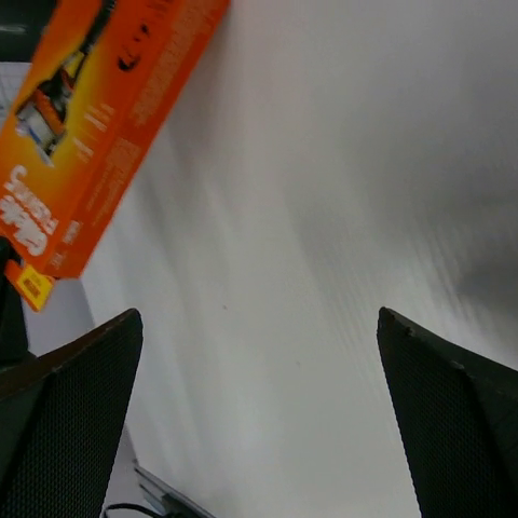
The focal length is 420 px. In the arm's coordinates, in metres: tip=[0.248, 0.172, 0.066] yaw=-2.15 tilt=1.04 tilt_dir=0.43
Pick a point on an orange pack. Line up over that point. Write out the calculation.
Orange pack: pixel (112, 59)
Spot straight below the gripper: (370, 278)
Gap right in the picture ~ -0.129 m
Gap up in the picture ~ 0.090 m
Picture right, in the arm's axes = (cos(yaw), sin(yaw)) = (cos(-2.15), sin(-2.15)) = (-0.547, -0.837)
Picture up, in the arm's axes = (-sin(yaw), cos(yaw)) = (0.837, -0.547)
Move = gap right * picture right + gap up * picture up = -0.129 * (-0.547, -0.837) + 0.090 * (0.837, -0.547) = (0.146, 0.059) m
Target = tip + move = (0.248, 0.172) + (0.146, 0.059) = (0.394, 0.231) m
Distance to move = sqrt(0.146**2 + 0.059**2) = 0.157 m
Lined up to begin with (within 0.02 m)? 0.157 >= 0.02, so no
